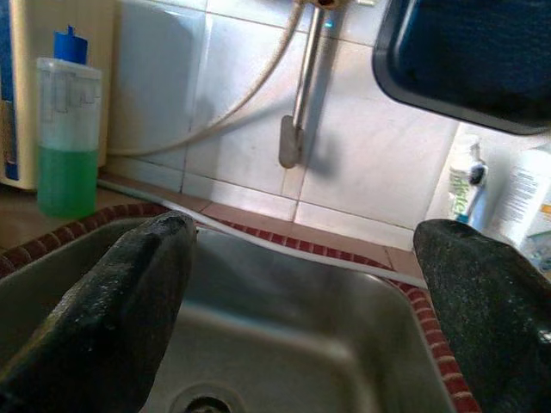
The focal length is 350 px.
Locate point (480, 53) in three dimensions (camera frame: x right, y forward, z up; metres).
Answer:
(0.247, 0.412, 0.179)

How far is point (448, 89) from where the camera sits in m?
0.436

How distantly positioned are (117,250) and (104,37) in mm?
491

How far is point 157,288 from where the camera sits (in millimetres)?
73

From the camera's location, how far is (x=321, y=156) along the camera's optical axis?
0.518 metres

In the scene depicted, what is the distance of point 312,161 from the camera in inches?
20.54

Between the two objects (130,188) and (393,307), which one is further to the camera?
(130,188)

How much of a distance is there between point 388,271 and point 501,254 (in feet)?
1.276

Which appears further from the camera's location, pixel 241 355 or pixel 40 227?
pixel 241 355

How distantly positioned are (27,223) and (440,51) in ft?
1.684

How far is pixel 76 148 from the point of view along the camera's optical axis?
14.74 inches

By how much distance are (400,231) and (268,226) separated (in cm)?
20.5

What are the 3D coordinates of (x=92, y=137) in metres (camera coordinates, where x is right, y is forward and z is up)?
(-0.205, 0.386, 0.074)

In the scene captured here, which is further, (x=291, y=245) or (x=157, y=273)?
(x=291, y=245)

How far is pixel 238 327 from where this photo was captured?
49.9cm

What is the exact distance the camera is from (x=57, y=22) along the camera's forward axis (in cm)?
37.7

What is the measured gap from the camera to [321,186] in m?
0.530
